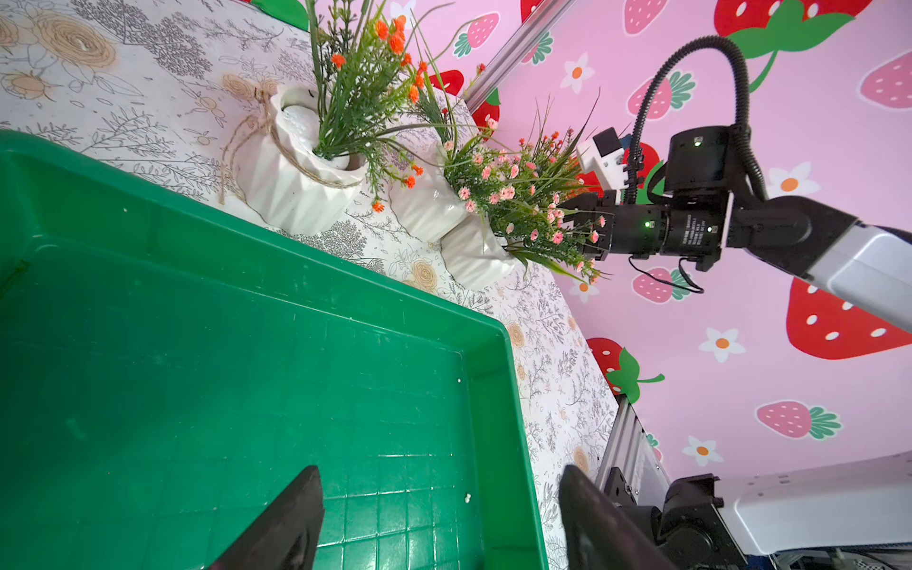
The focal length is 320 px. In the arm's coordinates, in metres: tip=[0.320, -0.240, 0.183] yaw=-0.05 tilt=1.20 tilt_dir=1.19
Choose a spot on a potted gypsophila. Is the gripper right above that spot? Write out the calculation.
Potted gypsophila: pixel (318, 147)
Spot straight below the gripper: (270, 505)
Offset right in the image: about -0.052 m, ignoring height (the point only appears right of the landing spot because of the viewpoint)
Offset up in the image: about 0.218 m
Image right, in the arm's axes = (cos(yaw), sin(yaw)) = (cos(-0.05), sin(-0.05)) = (0.999, -0.050)
Image up, in the arm's axes = (-sin(yaw), cos(yaw)) = (0.050, 0.999)
Move = offset right * image right + offset up * image up = -0.052 * (0.999, -0.050) + 0.218 * (0.050, 0.999) = (-0.041, 0.220) m
Goal = tip + move = (0.320, -0.240) + (-0.041, 0.220) = (0.279, -0.020) m
Distance to move = sqrt((-0.041)^2 + 0.220^2) = 0.224 m
Lined up (within 0.02 m)? 0.224 >= 0.02, so no
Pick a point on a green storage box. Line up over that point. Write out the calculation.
Green storage box: pixel (210, 359)
Spot straight below the gripper: (270, 505)
Offset right in the image: about -0.060 m
Offset up in the image: about 0.074 m
Image right, in the arm's axes = (cos(yaw), sin(yaw)) = (cos(-0.05), sin(-0.05)) = (0.999, -0.050)
Image up, in the arm's axes = (-sin(yaw), cos(yaw)) = (0.050, 0.999)
Move = offset right * image right + offset up * image up = -0.060 * (0.999, -0.050) + 0.074 * (0.050, 0.999) = (-0.056, 0.077) m
Goal = tip + move = (0.320, -0.240) + (-0.056, 0.077) = (0.264, -0.163) m
Distance to move = sqrt((-0.056)^2 + 0.077^2) = 0.095 m
Lined up already (within 0.02 m)? 0.095 >= 0.02, so no
